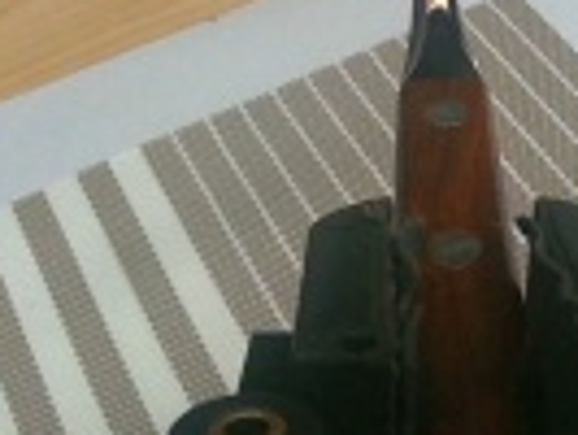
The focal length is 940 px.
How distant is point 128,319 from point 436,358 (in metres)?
0.20

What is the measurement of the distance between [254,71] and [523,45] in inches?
3.79

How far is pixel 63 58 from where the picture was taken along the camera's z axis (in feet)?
1.26

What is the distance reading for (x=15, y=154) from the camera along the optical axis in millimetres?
327

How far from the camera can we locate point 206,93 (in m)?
0.33

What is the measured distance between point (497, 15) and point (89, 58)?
16.0 cm

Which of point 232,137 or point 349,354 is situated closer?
point 349,354

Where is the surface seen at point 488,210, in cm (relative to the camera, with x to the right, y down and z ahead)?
(2.8, -0.1, 13.1)

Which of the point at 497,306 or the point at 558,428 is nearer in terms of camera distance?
the point at 558,428

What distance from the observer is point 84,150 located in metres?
0.33

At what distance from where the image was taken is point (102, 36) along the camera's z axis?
38.8 cm

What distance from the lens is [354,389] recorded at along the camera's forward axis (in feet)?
0.26

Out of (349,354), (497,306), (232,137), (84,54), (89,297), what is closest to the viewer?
(349,354)

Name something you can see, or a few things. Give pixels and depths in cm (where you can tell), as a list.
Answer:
- fork (436, 10)
- striped placemat (19, 319): 28.8 cm

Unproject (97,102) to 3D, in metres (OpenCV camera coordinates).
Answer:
(-0.066, -0.040, 0.337)

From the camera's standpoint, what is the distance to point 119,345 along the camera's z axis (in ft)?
0.92

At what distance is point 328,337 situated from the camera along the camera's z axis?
0.08 meters

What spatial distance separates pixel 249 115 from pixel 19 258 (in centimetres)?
8.9
